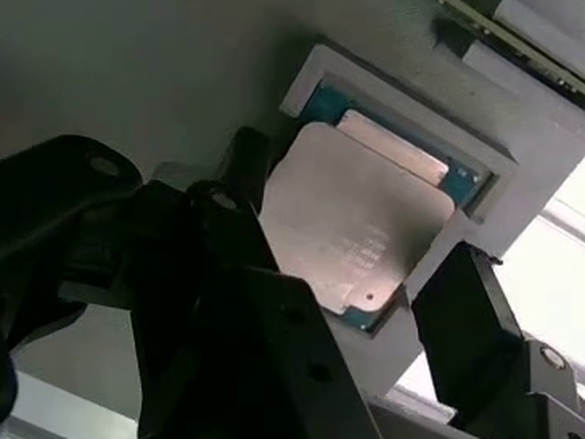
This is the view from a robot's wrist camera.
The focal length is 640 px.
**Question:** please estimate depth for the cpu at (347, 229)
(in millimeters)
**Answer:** 155 millimeters.

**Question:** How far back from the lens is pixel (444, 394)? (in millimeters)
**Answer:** 124 millimeters.

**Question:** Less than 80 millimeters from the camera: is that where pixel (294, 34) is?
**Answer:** No.

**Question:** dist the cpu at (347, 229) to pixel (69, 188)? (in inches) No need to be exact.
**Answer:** 3 inches.

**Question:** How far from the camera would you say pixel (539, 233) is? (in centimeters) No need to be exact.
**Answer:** 18 centimeters.

